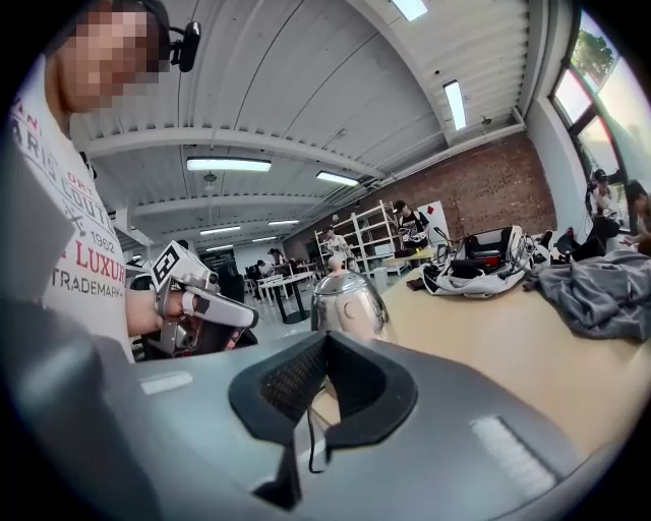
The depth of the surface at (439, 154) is 2.470 m.
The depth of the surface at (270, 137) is 1.785 m.
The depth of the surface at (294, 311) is 2.949 m.
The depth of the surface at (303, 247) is 4.800 m.
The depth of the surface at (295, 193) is 4.015 m.
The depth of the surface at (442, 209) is 2.946 m.
